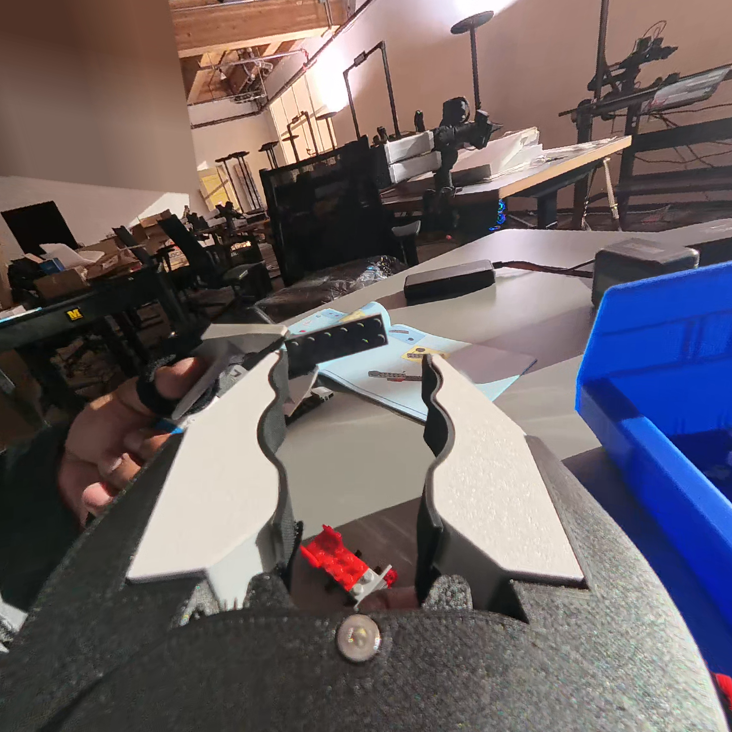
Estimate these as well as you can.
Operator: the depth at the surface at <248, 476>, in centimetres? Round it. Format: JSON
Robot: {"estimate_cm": 8}
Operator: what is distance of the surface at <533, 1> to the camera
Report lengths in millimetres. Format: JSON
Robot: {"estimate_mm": 3449}
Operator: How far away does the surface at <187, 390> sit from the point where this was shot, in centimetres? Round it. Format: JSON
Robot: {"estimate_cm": 20}
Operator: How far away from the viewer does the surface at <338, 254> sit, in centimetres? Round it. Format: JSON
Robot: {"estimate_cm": 147}
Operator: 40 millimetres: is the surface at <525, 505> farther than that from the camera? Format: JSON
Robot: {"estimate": true}
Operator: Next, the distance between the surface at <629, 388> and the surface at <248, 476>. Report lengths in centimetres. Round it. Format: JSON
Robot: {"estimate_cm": 23}
